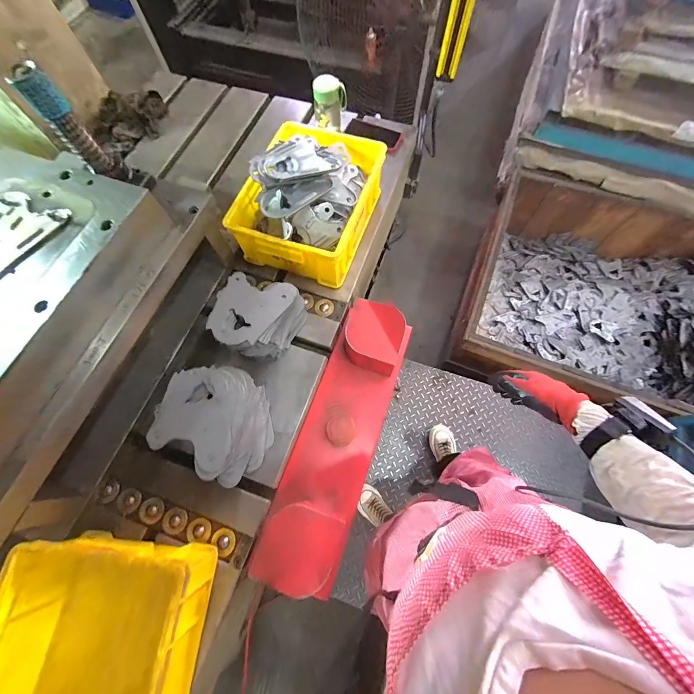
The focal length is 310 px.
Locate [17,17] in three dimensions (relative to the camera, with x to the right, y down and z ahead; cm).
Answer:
(-77.3, -77.3, 72.3)

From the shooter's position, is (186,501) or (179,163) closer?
(186,501)

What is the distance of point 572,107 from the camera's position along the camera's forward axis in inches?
69.07

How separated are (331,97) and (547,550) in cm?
104.7

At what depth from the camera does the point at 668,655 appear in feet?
0.49

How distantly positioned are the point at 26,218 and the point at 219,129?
0.71 meters

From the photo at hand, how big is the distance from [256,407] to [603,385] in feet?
4.83

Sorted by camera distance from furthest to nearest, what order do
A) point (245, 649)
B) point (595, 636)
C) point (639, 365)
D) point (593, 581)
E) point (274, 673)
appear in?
point (639, 365), point (274, 673), point (245, 649), point (593, 581), point (595, 636)

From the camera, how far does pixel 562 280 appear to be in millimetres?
1980

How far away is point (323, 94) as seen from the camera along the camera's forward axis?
2.707 feet

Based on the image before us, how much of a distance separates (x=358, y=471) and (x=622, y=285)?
223.0cm

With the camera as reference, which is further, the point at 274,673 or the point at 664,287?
the point at 664,287

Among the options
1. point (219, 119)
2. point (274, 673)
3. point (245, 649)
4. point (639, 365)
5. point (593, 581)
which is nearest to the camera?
point (593, 581)

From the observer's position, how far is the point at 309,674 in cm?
146.4

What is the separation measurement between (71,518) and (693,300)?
2768 mm

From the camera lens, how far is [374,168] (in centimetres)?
73.8

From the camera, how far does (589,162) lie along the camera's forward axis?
2002mm

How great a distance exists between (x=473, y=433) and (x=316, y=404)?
40.68 inches

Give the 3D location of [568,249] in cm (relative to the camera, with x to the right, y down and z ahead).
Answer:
(150.0, -66.4, 208.5)

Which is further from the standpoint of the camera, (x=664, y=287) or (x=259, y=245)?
(x=664, y=287)

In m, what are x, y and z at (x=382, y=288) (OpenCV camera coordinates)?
(0.260, -0.427, 2.252)

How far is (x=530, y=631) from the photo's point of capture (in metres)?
0.18

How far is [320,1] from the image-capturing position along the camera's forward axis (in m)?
1.97
